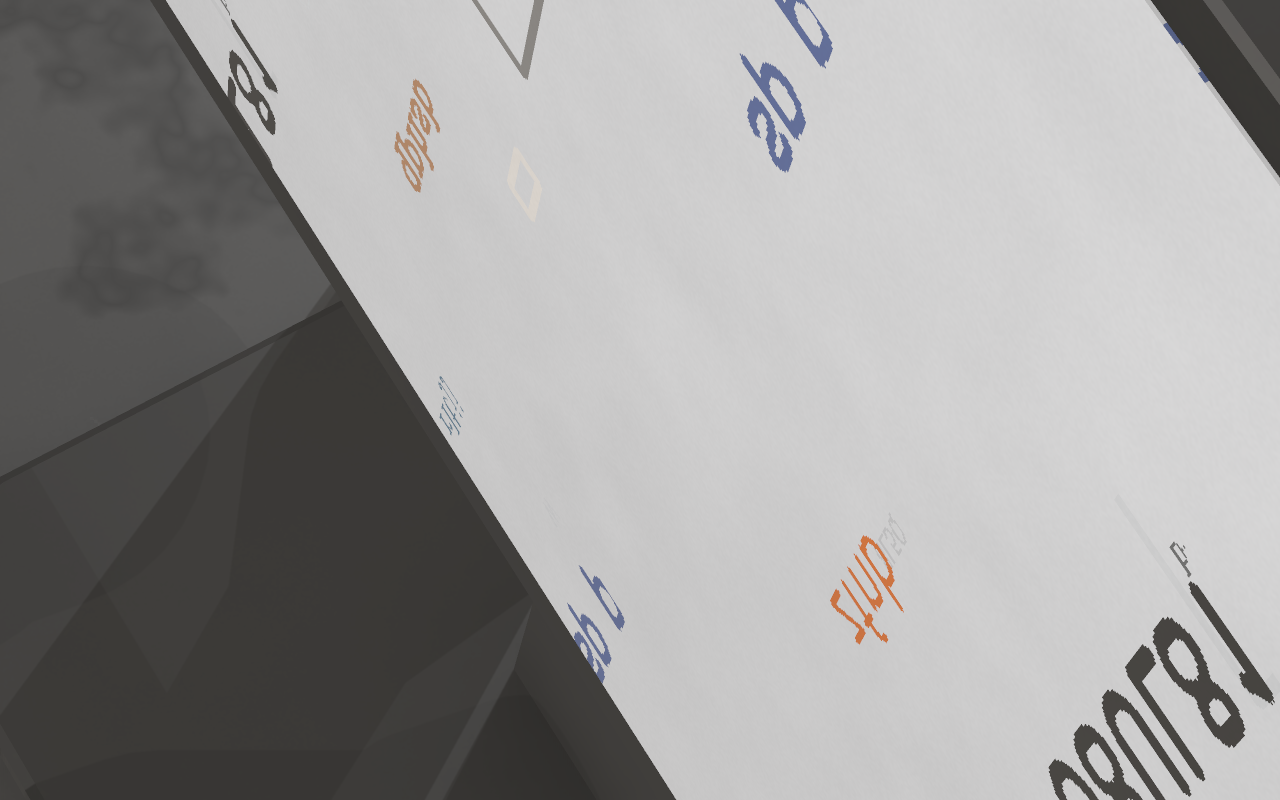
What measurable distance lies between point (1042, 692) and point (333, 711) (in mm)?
275

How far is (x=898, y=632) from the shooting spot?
19.19 inches

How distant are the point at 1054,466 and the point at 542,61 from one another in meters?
0.117

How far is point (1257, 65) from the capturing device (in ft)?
1.107

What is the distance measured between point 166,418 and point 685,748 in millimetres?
167

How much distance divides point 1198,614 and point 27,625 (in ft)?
1.148

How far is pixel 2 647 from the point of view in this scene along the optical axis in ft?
2.307

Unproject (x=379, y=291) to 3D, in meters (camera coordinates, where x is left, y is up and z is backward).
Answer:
(0.044, 0.018, -0.631)

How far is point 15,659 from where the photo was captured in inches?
27.66

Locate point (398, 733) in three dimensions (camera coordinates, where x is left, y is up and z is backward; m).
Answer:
(0.045, -0.063, -0.706)

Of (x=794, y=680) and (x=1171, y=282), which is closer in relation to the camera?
(x=1171, y=282)

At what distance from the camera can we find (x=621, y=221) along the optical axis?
50.6 centimetres

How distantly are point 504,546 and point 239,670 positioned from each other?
0.292 ft

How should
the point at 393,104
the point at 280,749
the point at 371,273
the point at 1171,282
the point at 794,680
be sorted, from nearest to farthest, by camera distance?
the point at 1171,282 → the point at 794,680 → the point at 393,104 → the point at 371,273 → the point at 280,749

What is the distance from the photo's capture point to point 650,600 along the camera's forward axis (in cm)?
57.8

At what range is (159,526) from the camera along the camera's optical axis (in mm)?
716

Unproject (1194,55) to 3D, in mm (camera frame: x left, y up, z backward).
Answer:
(-51, 32, -346)

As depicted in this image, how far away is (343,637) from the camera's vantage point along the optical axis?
712 mm

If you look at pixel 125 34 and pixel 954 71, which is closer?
pixel 954 71

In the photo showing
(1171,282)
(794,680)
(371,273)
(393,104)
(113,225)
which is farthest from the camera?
(113,225)

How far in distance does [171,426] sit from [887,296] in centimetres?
31.1

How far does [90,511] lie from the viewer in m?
0.715
